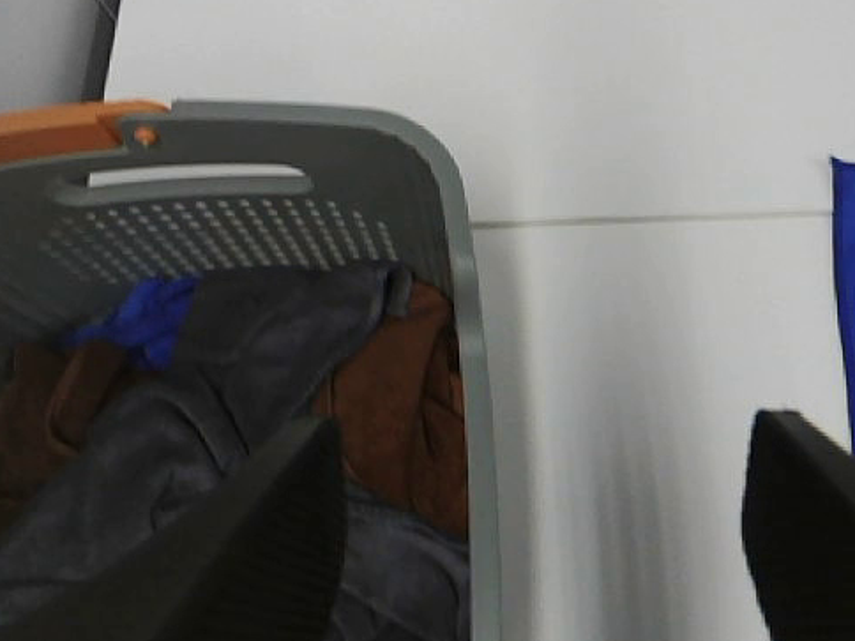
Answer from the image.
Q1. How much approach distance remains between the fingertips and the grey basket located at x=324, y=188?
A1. Something like 29.3 centimeters.

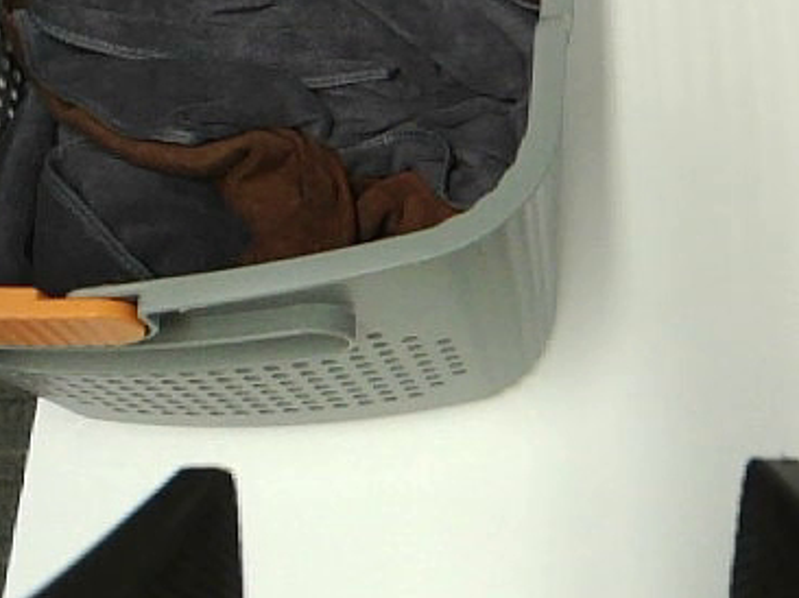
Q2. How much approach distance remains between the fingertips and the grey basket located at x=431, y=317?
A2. Something like 21.7 centimeters.

